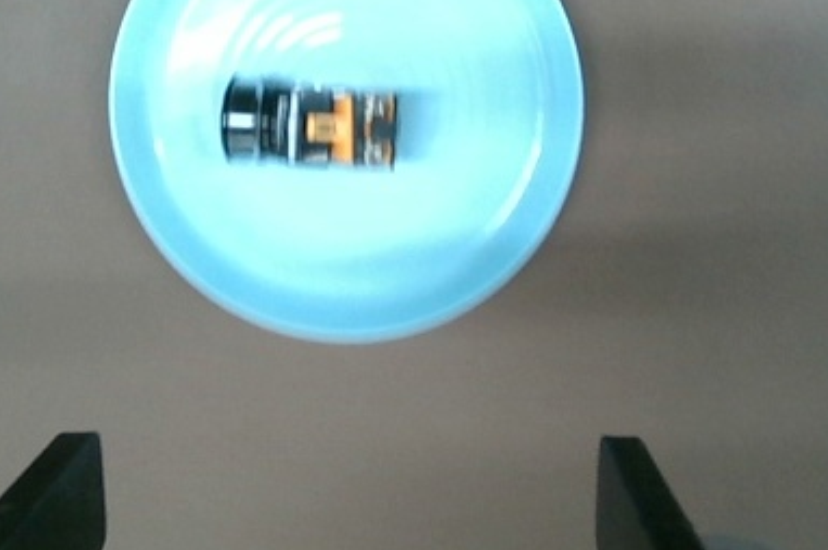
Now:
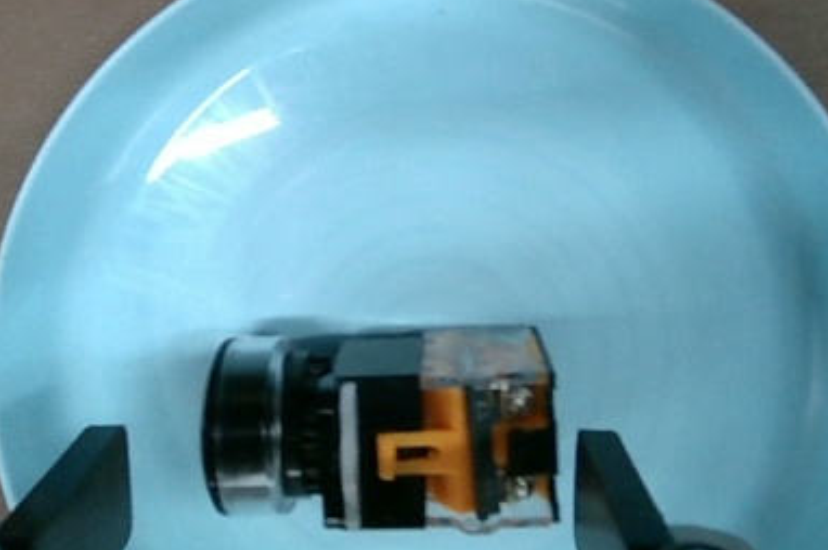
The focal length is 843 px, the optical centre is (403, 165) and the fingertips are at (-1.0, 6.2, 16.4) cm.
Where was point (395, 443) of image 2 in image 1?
[316, 121]
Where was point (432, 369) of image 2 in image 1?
[338, 92]
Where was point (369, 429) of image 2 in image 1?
[304, 113]
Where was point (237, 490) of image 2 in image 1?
[237, 148]
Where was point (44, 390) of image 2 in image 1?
[140, 93]
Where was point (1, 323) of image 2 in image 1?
[121, 55]
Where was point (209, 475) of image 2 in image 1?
[223, 137]
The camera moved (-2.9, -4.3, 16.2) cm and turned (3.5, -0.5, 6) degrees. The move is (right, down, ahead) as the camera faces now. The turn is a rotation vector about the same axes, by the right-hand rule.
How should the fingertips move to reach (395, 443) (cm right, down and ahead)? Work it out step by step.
Match in image 1: (316, 121)
Lens distortion: small
With the camera's turn undone = (316, 121) rotated by (-3.5, 0.5, -6) degrees = (322, 181)
Shift in y = 181 − 443 = -262 px
Pixels from centre = 181 − 165 = 16 px
Depth = (focal length × move down − pixels from centre × move ahead) / shift = (843 × (-4.3) − 16 × 16.2) / (-262) = (-3624.9 − 259.2) / (-262) = -3884.1 / (-262) = 14.8 cm
Right of the camera = (x − centre x) × depth / focal length = (395 − 403) × 14.8 / 843 = -0.1 cm
Down from the camera = (y − centre y) × depth / focal length = (443 − 165) × 14.8 / 843 = 4.9 cm
From the fingertips = (right, down, depth) − fingertips = (-0.1, 4.9, 14.8) − (-1.0, 6.2, 16.4) = (0.9, -1.3, -1.6) cm
If I closed now, would that point be between the fingertips? maybe
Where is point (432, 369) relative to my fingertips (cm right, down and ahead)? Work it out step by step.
Match in image 1: (338, 92)
Lens distortion: small
With the camera's turn undone = (338, 92) rotated by (-3.5, 0.5, -6) degrees = (341, 150)
Shift in y = 150 − 369 = -219 px
Pixels from centre = 150 − 165 = -15 px
Depth = (focal length × move down − pixels from centre × move ahead) / shift = (843 × (-4.3) − (-15) × 16.2) / (-219) = (-3624.9 − (-243)) / (-219) = -3381.9 / (-219) = 15.4 cm
Right of the camera = (x − centre x) × depth / focal length = (432 − 403) × 15.4 / 843 = 0.5 cm
Down from the camera = (y − centre y) × depth / focal length = (369 − 165) × 15.4 / 843 = 3.7 cm
From the fingertips = (right, down, depth) − fingertips = (0.5, 3.7, 15.4) − (-1.0, 6.2, 16.4) = (1.5, -2.5, -1.0) cm
If I closed now, would that point be between the fingertips? no
